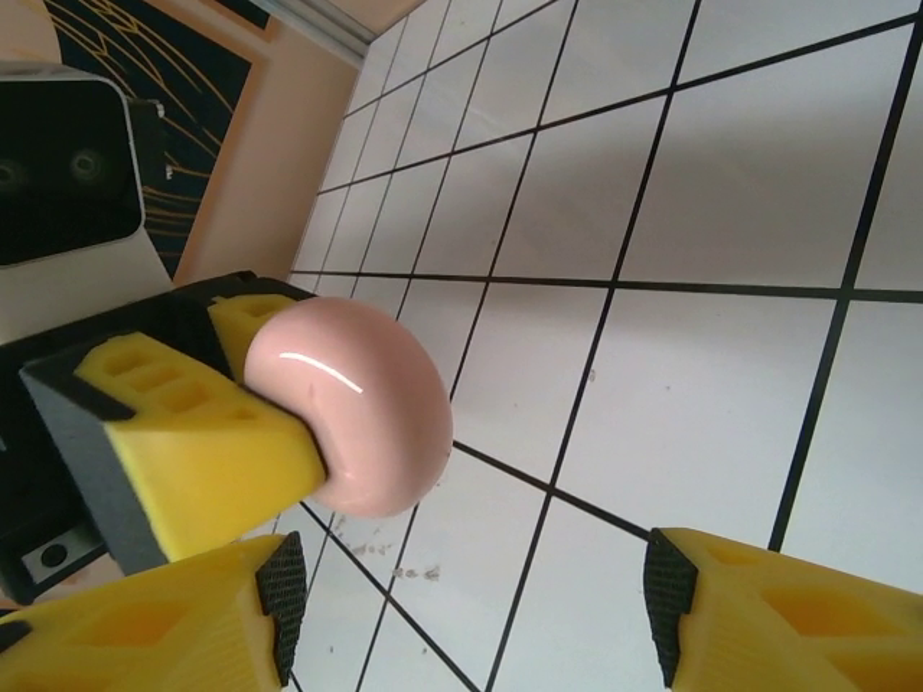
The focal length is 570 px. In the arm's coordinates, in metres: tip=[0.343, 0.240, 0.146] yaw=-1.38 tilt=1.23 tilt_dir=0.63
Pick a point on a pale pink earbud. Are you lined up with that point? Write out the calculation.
Pale pink earbud: pixel (332, 359)
Spot straight below the gripper: (823, 619)
Error right in the picture ≈ -0.010 m
Error up in the picture ≈ 0.034 m
Picture right, in the arm's axes = (cos(yaw), sin(yaw)) = (cos(-1.38), sin(-1.38)) = (0.190, -0.982)
Picture up, in the arm's axes = (-sin(yaw), cos(yaw)) = (0.982, 0.190)
Move = error right × picture right + error up × picture up = -0.010 × (0.190, -0.982) + 0.034 × (0.982, 0.190) = (0.031, 0.016) m
Target = tip + move = (0.343, 0.240) + (0.031, 0.016) = (0.374, 0.256) m
Distance to move = √(0.031² + 0.016²) = 0.035 m
Lined up (within 0.02 m)? 0.035 ≥ 0.02, so no
